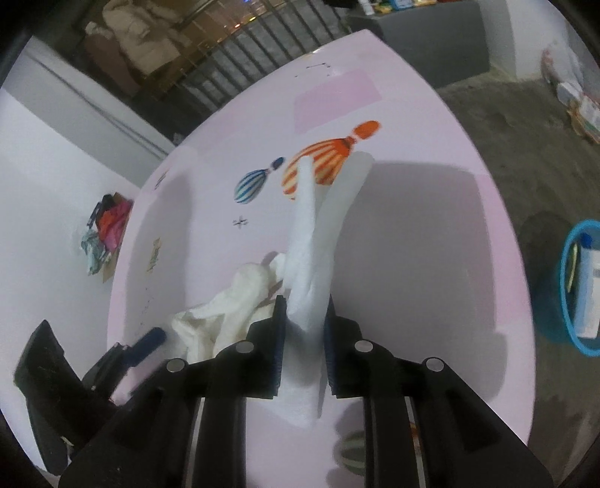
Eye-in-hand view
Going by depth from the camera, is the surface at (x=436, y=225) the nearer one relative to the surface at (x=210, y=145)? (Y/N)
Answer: Y
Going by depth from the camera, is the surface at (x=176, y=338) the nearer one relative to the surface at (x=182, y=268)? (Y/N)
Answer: Y
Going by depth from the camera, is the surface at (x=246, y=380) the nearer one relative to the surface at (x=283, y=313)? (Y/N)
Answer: Y
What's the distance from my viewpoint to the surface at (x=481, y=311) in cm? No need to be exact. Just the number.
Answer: 8
